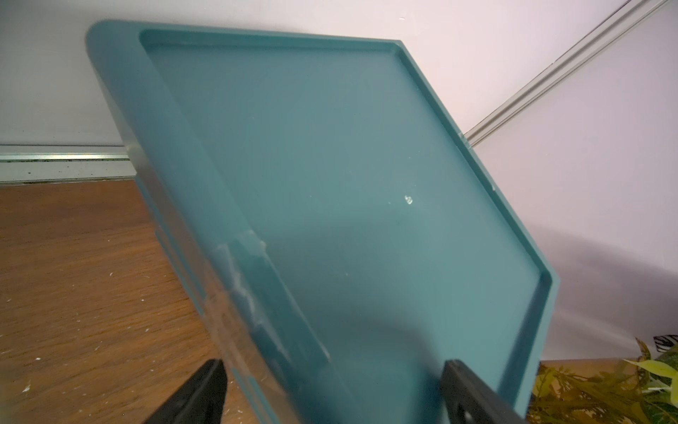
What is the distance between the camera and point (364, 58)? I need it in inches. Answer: 6.4 in
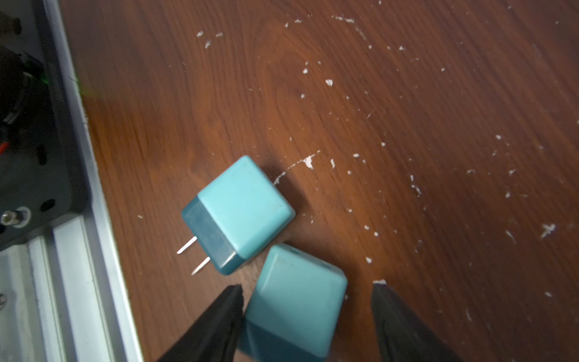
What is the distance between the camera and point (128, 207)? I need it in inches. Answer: 5.4 in
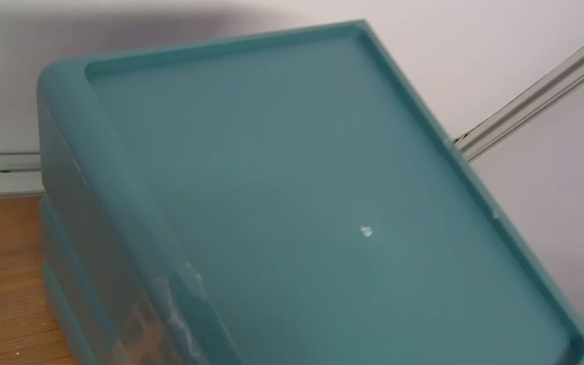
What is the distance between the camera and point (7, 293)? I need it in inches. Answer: 10.6 in
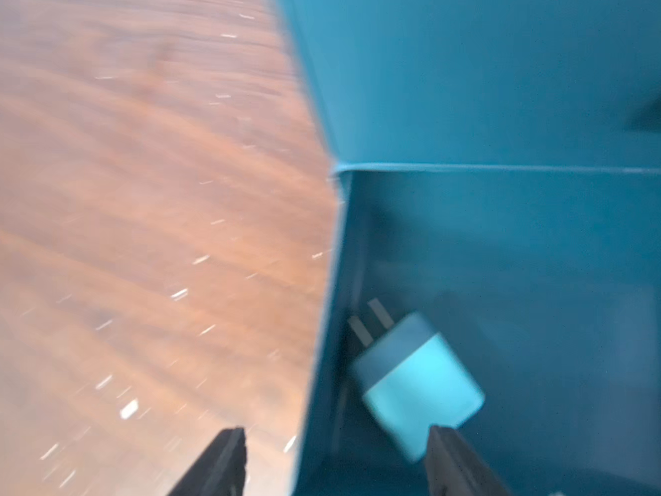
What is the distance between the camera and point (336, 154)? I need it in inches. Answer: 4.9 in
